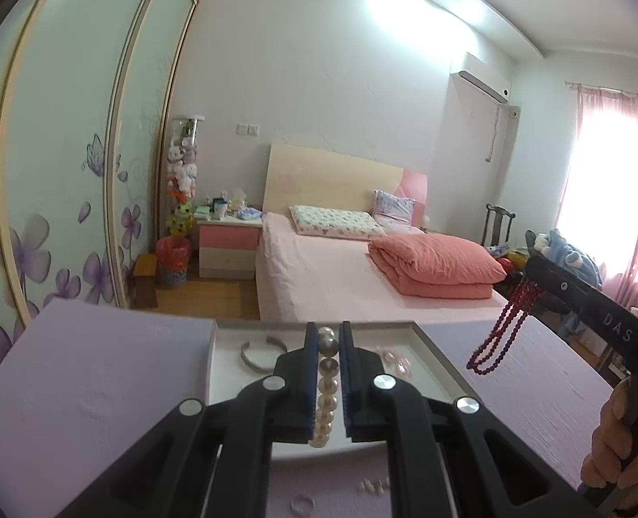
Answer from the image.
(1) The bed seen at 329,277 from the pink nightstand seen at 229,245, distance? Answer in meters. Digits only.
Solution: 0.91
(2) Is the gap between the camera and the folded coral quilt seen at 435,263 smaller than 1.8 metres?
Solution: yes
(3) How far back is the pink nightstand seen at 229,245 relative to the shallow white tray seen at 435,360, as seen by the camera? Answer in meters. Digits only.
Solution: 1.52
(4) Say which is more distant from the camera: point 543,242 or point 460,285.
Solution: point 543,242
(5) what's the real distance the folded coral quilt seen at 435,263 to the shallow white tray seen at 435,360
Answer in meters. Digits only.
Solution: 0.98
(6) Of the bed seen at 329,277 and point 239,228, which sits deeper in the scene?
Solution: point 239,228
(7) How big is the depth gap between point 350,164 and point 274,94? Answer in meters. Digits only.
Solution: 0.32
